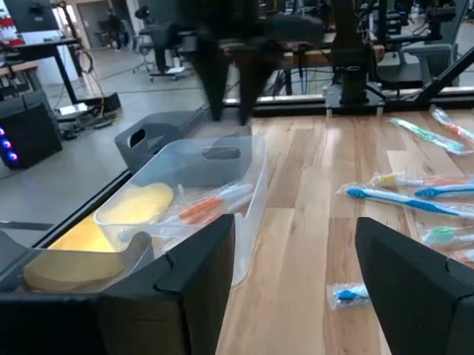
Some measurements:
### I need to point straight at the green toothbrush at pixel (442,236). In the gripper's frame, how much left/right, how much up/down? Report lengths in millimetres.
164 millimetres to the right / 106 millimetres down

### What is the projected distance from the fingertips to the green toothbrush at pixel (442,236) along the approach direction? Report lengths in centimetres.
18.6 centimetres

